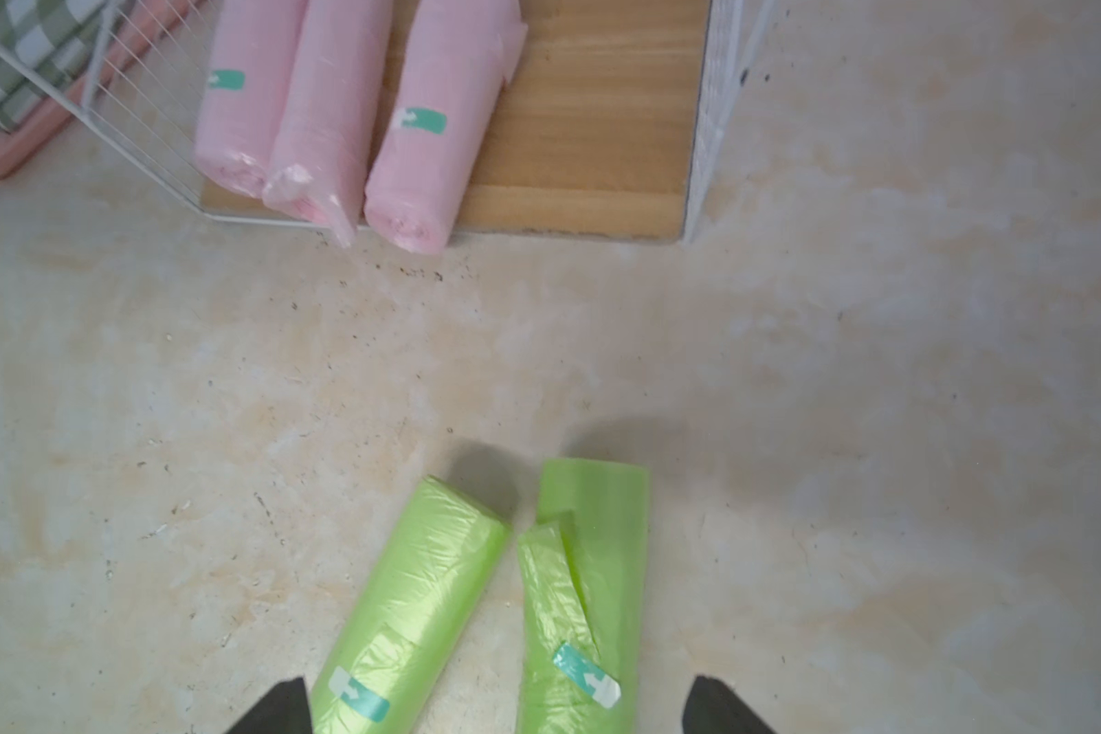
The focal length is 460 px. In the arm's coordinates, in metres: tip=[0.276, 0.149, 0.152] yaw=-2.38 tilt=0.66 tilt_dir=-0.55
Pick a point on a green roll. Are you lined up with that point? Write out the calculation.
Green roll: pixel (585, 546)
Going straight down, the gripper lands at: (548, 604)
Offset right in the image ≈ 0.016 m
Offset up in the image ≈ 0.021 m
Image right, in the arm's axes = (cos(yaw), sin(yaw)) = (cos(-2.38), sin(-2.38)) = (-0.724, -0.690)
Image up, in the arm's axes = (-sin(yaw), cos(yaw)) = (0.690, -0.724)
Move = offset right · image right + offset up · image up = 0.016 · (-0.724, -0.690) + 0.021 · (0.690, -0.724) = (0.003, -0.026) m
New position = tip + move = (0.276, 0.149) + (0.003, -0.026) = (0.279, 0.123) m
Distance to move = √(0.003² + (-0.026)²) = 0.026 m
Lined up (within 0.02 m)? 0.026 ≥ 0.02, so no
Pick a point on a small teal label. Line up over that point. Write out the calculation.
Small teal label: pixel (342, 684)
Going straight down, the gripper lands at: (548, 604)
Offset right in the image ≈ -0.090 m
Offset up in the image ≈ -0.035 m
Image right, in the arm's axes = (cos(yaw), sin(yaw)) = (cos(-2.38), sin(-2.38)) = (-0.724, -0.690)
Image up, in the arm's axes = (-sin(yaw), cos(yaw)) = (0.690, -0.724)
Move = offset right · image right + offset up · image up = -0.090 · (-0.724, -0.690) + (-0.035) · (0.690, -0.724) = (0.041, 0.087) m
New position = tip + move = (0.276, 0.149) + (0.041, 0.087) = (0.317, 0.236) m
Distance to move = √(0.041² + 0.087²) = 0.096 m
Lined up before moving (within 0.02 m)? 0.096 ≥ 0.02, so no
